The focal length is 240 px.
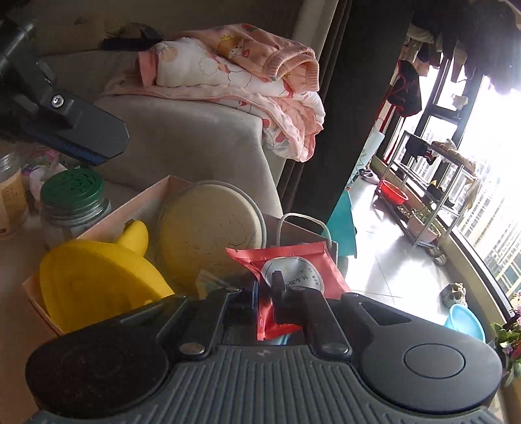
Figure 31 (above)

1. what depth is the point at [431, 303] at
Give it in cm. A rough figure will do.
116 centimetres
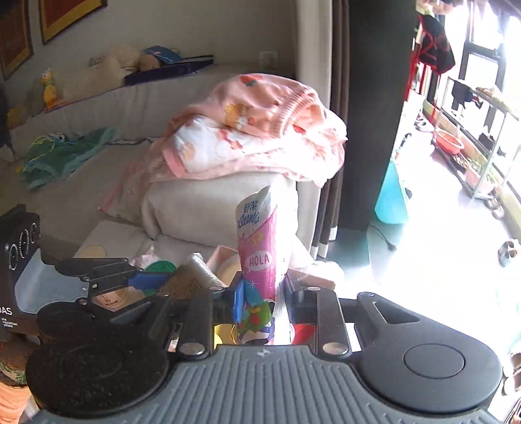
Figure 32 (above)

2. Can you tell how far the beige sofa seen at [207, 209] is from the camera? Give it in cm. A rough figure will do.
39 centimetres
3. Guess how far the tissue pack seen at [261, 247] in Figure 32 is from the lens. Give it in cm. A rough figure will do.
11 centimetres
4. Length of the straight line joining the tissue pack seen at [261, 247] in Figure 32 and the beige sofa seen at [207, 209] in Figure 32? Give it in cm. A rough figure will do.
30 centimetres
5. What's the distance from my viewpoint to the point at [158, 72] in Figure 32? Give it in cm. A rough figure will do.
81 centimetres
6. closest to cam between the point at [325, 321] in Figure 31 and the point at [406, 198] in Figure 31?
The point at [325, 321] in Figure 31
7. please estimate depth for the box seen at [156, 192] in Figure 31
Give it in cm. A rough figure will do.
23 centimetres
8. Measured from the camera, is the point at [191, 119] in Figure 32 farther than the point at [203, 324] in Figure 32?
Yep
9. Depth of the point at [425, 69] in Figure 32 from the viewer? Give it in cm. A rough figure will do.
86 centimetres
